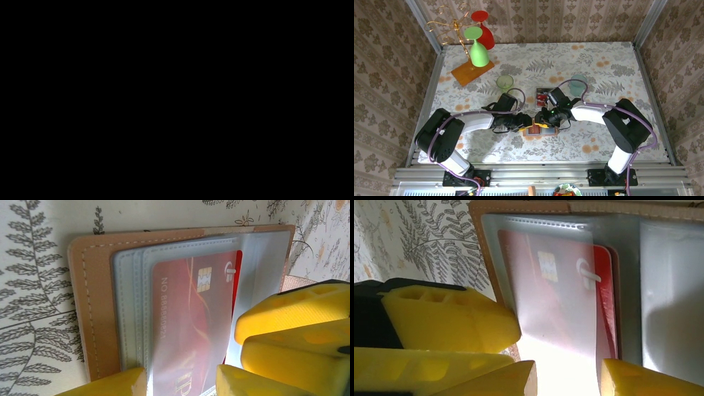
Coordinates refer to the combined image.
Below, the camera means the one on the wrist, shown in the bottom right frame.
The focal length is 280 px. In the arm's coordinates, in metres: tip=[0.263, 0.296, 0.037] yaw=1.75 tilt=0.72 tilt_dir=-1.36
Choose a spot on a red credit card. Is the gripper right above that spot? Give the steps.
Red credit card: at (550, 292)
Going straight down, the gripper lands at: (603, 341)
Offset right in the picture ≈ -0.025 m
Offset up in the picture ≈ 0.013 m
Picture right, in the arm's axes = (cos(yaw), sin(yaw)) = (cos(1.75), sin(1.75)) = (-0.178, 0.984)
Picture up, in the arm's axes = (-sin(yaw), cos(yaw)) = (-0.984, -0.178)
Move = offset right × picture right + offset up × picture up = -0.025 × (-0.178, 0.984) + 0.013 × (-0.984, -0.178) = (-0.008, -0.027) m
Target = tip + move = (0.263, 0.296) + (-0.008, -0.027) = (0.255, 0.269) m
Length of the move = √((-0.008)² + (-0.027)²) = 0.028 m
Lined up (within 0.02 m)? 0.028 ≥ 0.02, so no
